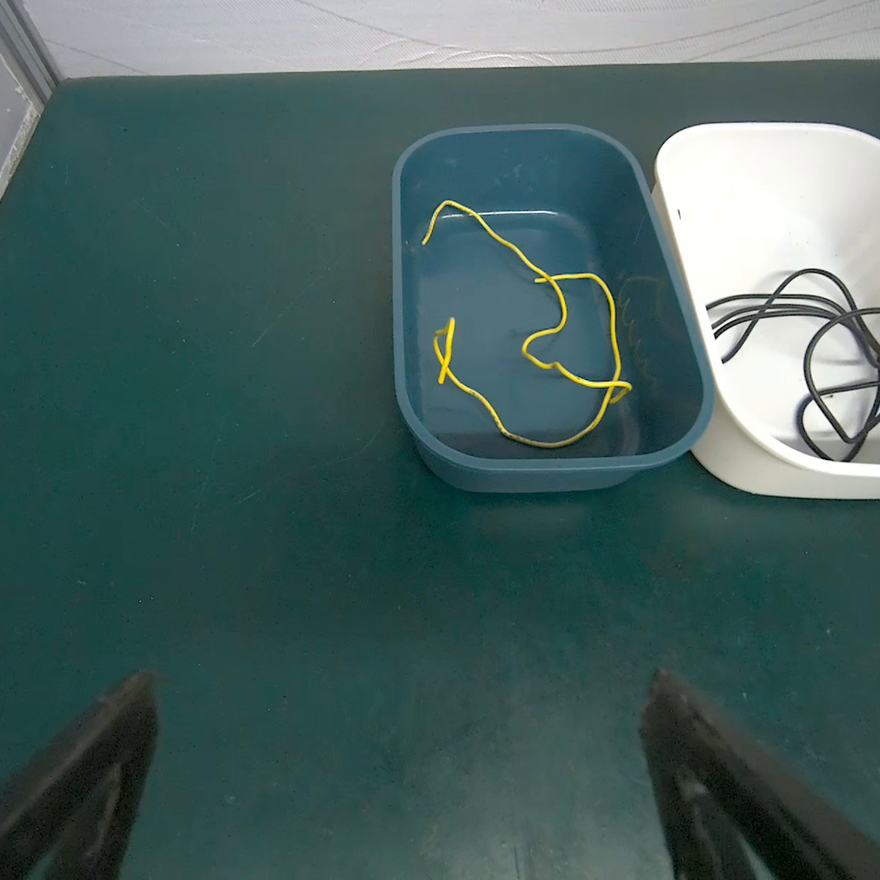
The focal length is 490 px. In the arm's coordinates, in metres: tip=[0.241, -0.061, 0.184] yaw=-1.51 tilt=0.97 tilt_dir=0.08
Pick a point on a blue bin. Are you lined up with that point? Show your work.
Blue bin: at (553, 181)
Where the gripper would land, going straight down: (401, 712)
Error right in the image ≈ 0.122 m
Error up in the image ≈ 0.326 m
Image right, in the arm's axes = (cos(yaw), sin(yaw)) = (cos(-1.51), sin(-1.51)) = (0.061, -0.998)
Image up, in the arm's axes = (-sin(yaw), cos(yaw)) = (0.998, 0.061)
Move = error right × image right + error up × image up = 0.122 × (0.061, -0.998) + 0.326 × (0.998, 0.061) = (0.333, -0.102) m
New position = tip + move = (0.241, -0.061) + (0.333, -0.102) = (0.574, -0.163) m
Distance to move = √(0.333² + (-0.102)²) = 0.348 m
Lined up (within 0.02 m)? 0.348 ≥ 0.02, so no
